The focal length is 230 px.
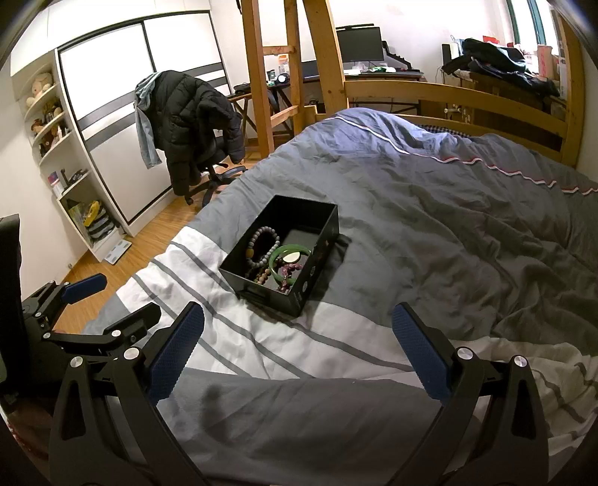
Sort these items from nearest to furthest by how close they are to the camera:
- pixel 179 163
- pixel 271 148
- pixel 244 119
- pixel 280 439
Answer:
pixel 280 439
pixel 271 148
pixel 179 163
pixel 244 119

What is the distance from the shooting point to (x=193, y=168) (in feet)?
4.537

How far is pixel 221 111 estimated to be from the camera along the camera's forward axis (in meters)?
1.046

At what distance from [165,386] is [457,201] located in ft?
1.603

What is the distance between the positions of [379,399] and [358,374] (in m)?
0.064

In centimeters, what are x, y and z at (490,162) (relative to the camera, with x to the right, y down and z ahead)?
(50.1, -20.7, 42.3)

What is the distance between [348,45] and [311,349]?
6.802 feet

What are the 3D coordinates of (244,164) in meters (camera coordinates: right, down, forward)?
(-0.540, -0.767, 2.169)

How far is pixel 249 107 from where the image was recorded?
86.29 inches

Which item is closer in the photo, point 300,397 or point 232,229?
point 300,397

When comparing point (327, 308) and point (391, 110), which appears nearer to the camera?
point (327, 308)

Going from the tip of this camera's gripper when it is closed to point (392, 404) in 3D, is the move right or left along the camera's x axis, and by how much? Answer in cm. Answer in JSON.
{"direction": "right", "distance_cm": 8.3}

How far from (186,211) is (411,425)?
1.938 meters

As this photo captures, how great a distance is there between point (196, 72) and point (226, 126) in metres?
1.420

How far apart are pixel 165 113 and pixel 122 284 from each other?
1.158 m

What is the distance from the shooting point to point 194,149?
129.9 cm

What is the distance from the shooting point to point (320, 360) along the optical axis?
0.254 m

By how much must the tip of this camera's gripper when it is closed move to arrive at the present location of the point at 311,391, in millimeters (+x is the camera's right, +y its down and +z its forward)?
(10, 104, 54)

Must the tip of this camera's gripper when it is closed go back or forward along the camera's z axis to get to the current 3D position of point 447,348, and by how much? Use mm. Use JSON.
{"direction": "back", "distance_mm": 62}

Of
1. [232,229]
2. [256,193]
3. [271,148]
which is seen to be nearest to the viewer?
[232,229]

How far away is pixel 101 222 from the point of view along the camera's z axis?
4.943ft

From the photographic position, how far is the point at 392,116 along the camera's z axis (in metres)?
0.606

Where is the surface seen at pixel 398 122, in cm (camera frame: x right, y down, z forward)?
(30.1, -36.1, 58.8)

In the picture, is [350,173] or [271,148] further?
[271,148]

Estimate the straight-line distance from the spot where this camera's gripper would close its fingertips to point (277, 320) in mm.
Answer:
196

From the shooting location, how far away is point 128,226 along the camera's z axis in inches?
63.16

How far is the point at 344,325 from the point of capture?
0.917ft
